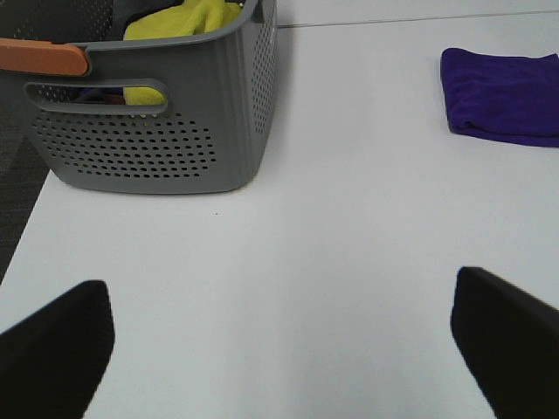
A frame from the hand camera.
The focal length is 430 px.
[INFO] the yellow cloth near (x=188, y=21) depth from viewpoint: 479 millimetres
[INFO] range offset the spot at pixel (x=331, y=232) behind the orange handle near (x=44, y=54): 100 millimetres
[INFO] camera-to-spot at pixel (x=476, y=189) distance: 454 millimetres
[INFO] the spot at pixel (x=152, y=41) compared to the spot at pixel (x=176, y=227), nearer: The spot at pixel (x=152, y=41)
